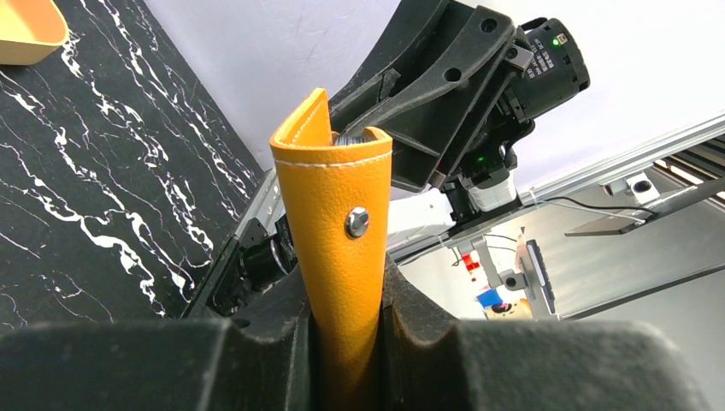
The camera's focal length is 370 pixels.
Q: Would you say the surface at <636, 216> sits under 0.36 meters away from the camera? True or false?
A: False
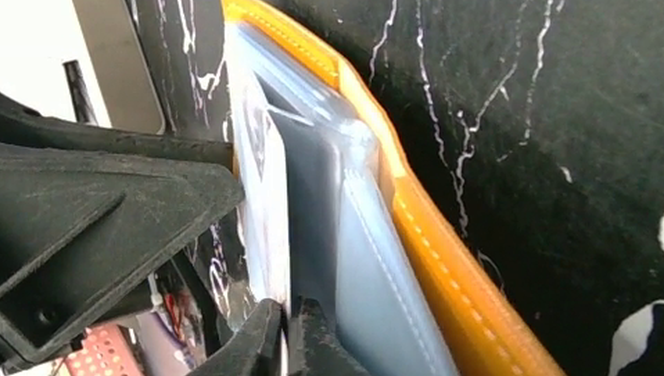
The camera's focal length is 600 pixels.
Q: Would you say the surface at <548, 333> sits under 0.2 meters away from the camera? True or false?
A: True
